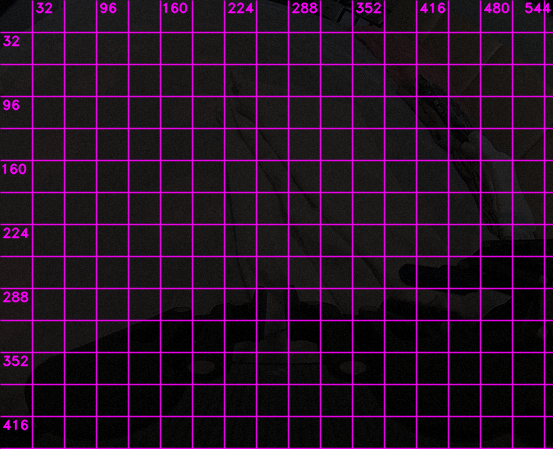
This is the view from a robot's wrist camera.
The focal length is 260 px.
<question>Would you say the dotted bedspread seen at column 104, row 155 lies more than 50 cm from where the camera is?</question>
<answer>no</answer>
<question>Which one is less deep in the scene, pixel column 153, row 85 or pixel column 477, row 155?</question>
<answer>pixel column 153, row 85</answer>
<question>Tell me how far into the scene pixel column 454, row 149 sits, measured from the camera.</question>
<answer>53.0 cm</answer>
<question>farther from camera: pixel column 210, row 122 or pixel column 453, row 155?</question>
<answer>pixel column 453, row 155</answer>
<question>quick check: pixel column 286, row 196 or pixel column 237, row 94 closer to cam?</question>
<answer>pixel column 286, row 196</answer>
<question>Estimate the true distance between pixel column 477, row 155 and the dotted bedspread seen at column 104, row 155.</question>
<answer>70.6 cm</answer>
